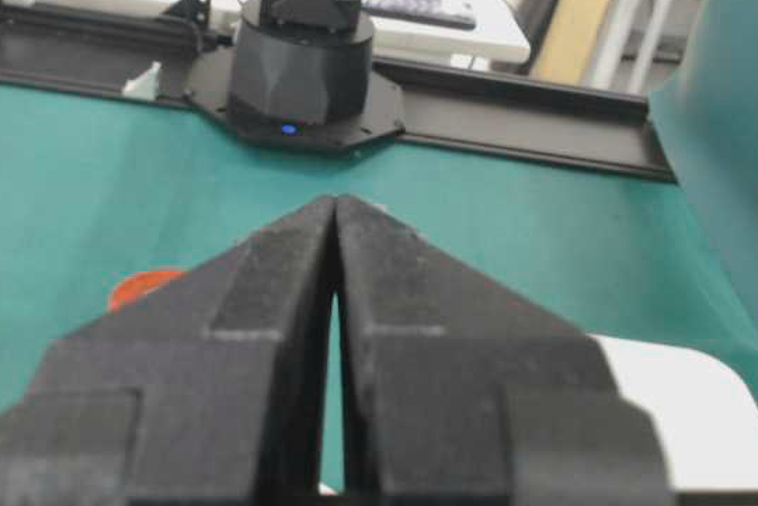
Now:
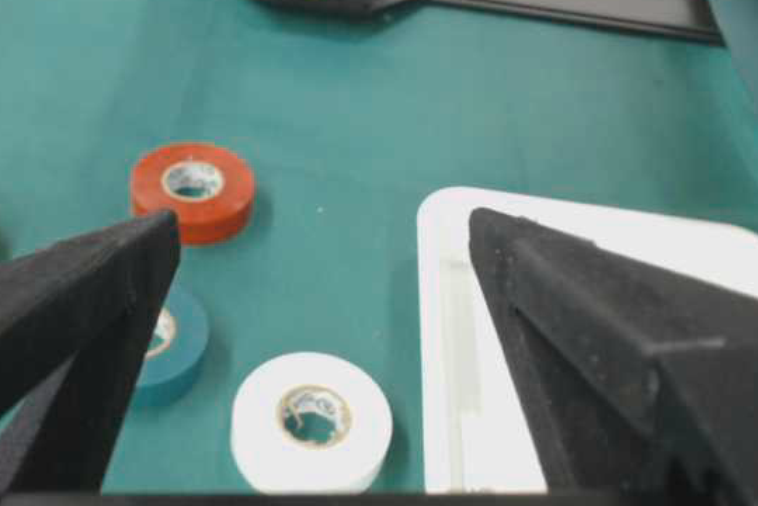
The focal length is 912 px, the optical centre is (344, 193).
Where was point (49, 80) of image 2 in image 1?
[32, 210]
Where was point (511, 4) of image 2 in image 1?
[475, 144]
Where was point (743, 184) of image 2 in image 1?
[700, 312]
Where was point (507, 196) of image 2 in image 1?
hidden
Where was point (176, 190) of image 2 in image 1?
hidden
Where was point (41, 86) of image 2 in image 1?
[23, 215]
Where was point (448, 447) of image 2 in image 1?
out of view
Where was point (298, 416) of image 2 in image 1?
out of view
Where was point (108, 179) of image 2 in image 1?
[86, 304]
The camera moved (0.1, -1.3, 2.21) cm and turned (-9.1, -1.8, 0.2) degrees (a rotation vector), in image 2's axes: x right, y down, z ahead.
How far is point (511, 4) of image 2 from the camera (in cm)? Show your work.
Same point in image 1: (475, 144)
Lens distortion: small
With the camera's turn undone = (475, 144) rotated by (9.1, 1.8, -0.2) degrees = (507, -5)
Disparity in y = -5 − 4 = -9 px, too small to triangulate
Estimated depth ≈ 77.6 cm
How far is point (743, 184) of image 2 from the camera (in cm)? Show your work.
Same point in image 1: (700, 312)
Lens distortion: small
With the camera's turn undone = (700, 312) rotated by (9.1, 1.8, -0.2) degrees = (731, 166)
Disparity in y = 166 − 184 = -18 px
Pixels from centre = 166 − 193 = -27 px
Depth = (focal length × move down − pixels from centre × move ahead) ÷ disparity = (912 × (-1.3) − (-27) × 2.21) ÷ (-18) = (-1185.6 − (-59.67)) ÷ (-18) = -1125.93 ÷ (-18) = 62.6 cm
